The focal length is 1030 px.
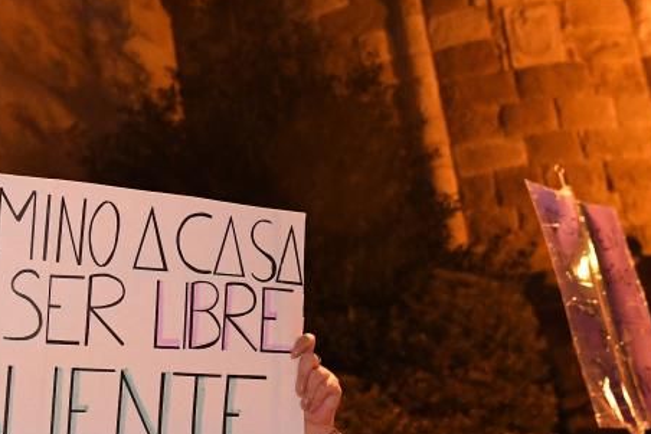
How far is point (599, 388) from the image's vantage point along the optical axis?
16.6ft

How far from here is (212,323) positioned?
7.27 ft

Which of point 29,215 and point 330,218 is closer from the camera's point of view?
point 29,215

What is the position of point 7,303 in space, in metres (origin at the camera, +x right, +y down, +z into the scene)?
(-0.62, 0.17, 2.04)

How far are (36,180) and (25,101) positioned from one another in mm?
9424

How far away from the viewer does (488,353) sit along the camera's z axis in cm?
806

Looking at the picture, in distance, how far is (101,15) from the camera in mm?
12748

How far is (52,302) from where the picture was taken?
6.84ft

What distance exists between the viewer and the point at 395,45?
12.8m

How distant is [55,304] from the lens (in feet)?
6.85

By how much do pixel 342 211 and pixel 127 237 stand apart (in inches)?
306

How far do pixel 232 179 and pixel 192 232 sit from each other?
311 inches

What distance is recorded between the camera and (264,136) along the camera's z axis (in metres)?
10.5

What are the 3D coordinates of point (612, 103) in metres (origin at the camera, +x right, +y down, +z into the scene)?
(3.43, -1.35, 12.29)

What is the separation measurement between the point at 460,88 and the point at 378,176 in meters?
2.20

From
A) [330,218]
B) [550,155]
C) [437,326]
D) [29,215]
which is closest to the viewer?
[29,215]

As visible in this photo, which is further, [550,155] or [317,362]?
[550,155]

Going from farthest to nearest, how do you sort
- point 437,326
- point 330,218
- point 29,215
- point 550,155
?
point 550,155, point 330,218, point 437,326, point 29,215

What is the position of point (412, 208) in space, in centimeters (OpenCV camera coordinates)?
(92, -9, 1086)

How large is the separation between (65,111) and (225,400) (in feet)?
32.7

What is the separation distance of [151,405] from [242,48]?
33.2 feet

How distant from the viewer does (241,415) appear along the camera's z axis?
2.16m

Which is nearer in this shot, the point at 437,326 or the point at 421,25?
the point at 437,326
